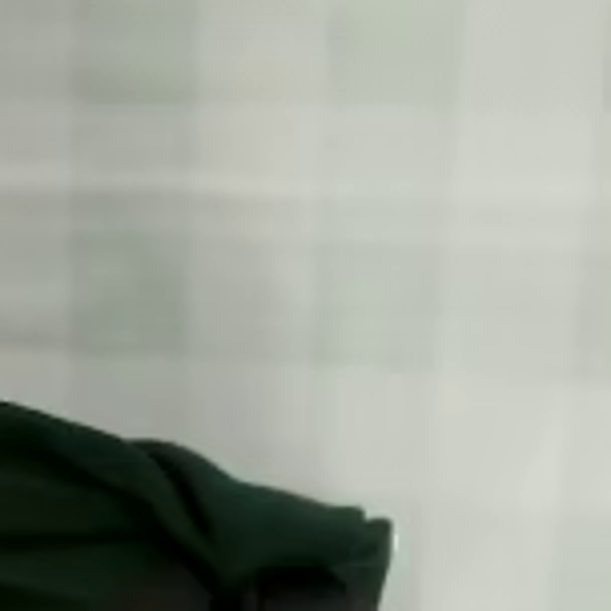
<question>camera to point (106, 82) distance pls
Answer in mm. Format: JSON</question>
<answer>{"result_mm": 285}</answer>
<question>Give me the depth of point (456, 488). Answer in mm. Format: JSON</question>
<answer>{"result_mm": 295}</answer>
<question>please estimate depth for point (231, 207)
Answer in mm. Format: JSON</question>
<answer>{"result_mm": 288}</answer>
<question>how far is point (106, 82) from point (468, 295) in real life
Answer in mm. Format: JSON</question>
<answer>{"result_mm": 129}</answer>
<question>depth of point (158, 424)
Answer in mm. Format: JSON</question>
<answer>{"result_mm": 296}</answer>
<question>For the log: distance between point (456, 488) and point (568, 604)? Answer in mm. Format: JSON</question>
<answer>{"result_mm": 52}</answer>
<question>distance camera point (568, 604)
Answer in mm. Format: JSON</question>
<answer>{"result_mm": 298}</answer>
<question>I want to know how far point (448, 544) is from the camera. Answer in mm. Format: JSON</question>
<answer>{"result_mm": 297}</answer>
